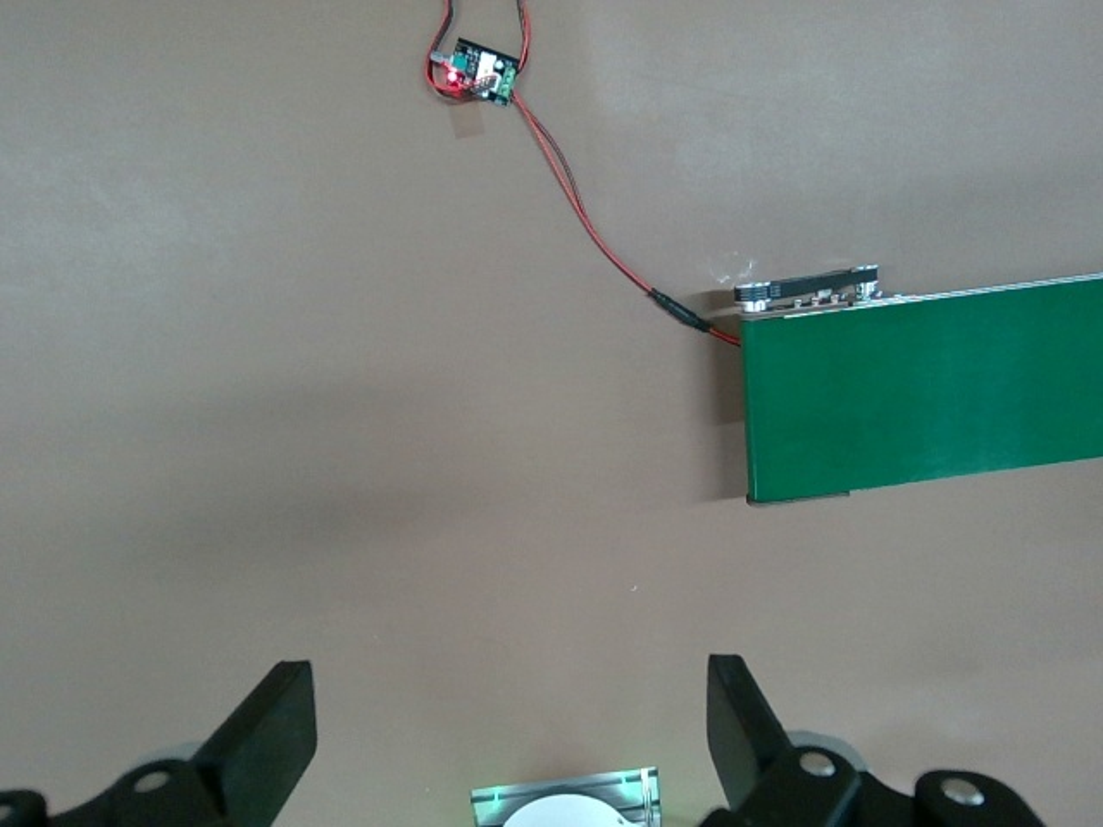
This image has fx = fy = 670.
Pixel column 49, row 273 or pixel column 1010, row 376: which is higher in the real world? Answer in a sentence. Of pixel column 49, row 273 and pixel column 1010, row 376, pixel column 1010, row 376 is higher.
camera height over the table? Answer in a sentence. The camera is 568 mm above the table.
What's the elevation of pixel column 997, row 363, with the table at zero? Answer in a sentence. Relative to the table, the height of pixel column 997, row 363 is 73 mm.
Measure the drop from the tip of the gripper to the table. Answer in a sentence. The fingertips are 426 mm off the table.
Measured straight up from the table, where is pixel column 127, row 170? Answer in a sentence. Measured up from the table, pixel column 127, row 170 is at 0 mm.
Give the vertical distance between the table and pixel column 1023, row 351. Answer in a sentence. Pixel column 1023, row 351 is 73 mm above the table.
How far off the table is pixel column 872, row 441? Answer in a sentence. Pixel column 872, row 441 is 72 mm above the table.
